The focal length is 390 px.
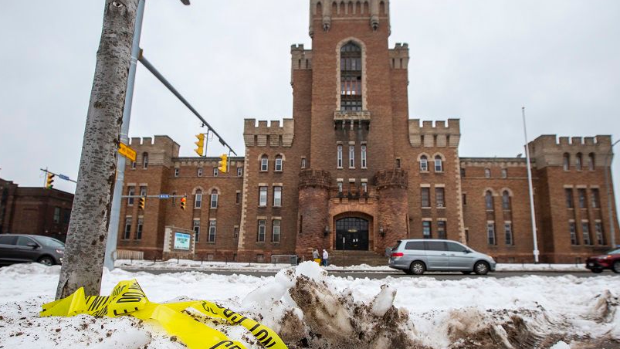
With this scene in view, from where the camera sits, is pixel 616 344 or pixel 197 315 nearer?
pixel 197 315

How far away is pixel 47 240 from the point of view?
652 inches

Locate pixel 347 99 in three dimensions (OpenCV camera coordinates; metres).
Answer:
(3.71, -7.45, 38.61)

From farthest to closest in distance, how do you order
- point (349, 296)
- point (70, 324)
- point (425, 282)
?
1. point (425, 282)
2. point (349, 296)
3. point (70, 324)

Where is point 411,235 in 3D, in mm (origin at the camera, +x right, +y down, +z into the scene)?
(9605, 5745, 36837)

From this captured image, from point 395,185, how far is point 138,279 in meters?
26.4

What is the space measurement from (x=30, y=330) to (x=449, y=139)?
3963 cm

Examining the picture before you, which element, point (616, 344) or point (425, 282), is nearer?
point (616, 344)

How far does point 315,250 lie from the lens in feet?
95.3

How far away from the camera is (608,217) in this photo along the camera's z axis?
37848 mm

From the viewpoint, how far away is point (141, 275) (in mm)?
8229

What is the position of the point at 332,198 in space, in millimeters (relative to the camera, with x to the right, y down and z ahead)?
(1901, 2054, 32870)

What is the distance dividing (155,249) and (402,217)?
24108mm

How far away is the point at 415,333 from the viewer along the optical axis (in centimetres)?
412

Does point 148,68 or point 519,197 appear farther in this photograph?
point 519,197

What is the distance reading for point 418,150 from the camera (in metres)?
38.7

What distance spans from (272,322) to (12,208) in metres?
53.3

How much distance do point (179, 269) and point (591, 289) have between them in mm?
16497

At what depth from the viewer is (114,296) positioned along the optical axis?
3.19 meters

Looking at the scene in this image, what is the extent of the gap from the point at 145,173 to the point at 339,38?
2422 centimetres

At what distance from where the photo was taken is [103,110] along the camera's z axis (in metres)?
4.11

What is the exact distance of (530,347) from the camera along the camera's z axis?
427 cm

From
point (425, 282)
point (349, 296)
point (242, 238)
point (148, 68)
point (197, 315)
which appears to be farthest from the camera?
point (242, 238)
